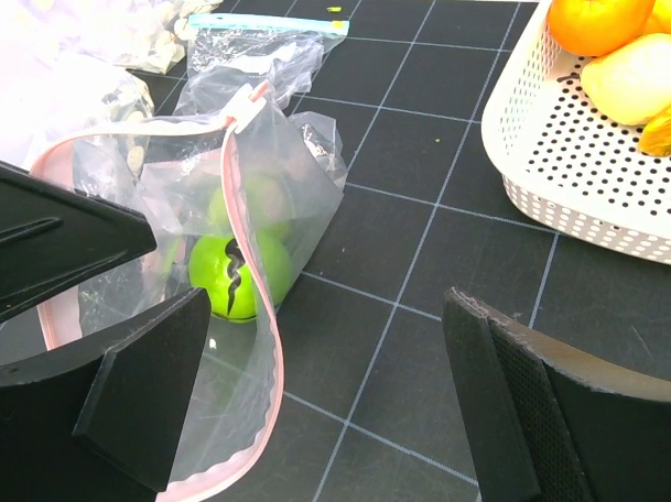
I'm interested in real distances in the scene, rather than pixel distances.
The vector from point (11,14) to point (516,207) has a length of 662 millimetres.
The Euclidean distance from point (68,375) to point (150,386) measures 33 millimetres.
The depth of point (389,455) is 330 millimetres.
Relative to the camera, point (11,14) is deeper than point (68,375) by 478 millimetres.
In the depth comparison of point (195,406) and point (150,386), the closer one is point (150,386).
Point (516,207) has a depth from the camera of 397 millimetres.
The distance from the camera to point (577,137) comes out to 407 millimetres.
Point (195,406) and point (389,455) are 177 millimetres apart.
